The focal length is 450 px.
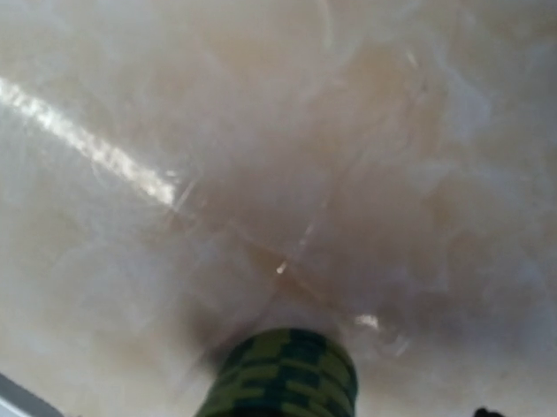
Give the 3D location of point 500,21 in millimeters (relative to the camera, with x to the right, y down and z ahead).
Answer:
(54, -45, 98)

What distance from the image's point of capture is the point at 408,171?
0.11 metres

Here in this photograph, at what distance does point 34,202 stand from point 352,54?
3.70 inches

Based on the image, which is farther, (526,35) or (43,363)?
(43,363)

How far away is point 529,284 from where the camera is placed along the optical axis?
0.12 metres

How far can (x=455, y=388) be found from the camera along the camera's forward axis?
0.415 feet

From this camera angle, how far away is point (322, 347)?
11.8 cm

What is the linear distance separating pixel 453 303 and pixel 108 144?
102mm

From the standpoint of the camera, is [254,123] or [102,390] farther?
[102,390]

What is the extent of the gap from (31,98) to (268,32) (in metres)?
0.07

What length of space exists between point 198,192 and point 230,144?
1.5 centimetres

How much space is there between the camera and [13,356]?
0.13 meters

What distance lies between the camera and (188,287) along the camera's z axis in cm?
12.2

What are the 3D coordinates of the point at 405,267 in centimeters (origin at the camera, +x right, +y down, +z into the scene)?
(3.4, 1.6, 11.6)

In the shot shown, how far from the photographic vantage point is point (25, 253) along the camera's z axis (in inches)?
4.81

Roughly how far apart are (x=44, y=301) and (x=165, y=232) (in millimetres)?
48

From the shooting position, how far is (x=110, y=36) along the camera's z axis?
0.342ft

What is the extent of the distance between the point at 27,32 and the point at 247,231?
0.08m

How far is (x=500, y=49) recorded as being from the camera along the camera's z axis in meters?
0.10

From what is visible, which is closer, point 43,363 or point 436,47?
point 436,47

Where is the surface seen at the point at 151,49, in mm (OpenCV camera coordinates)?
(-31, -39, 105)
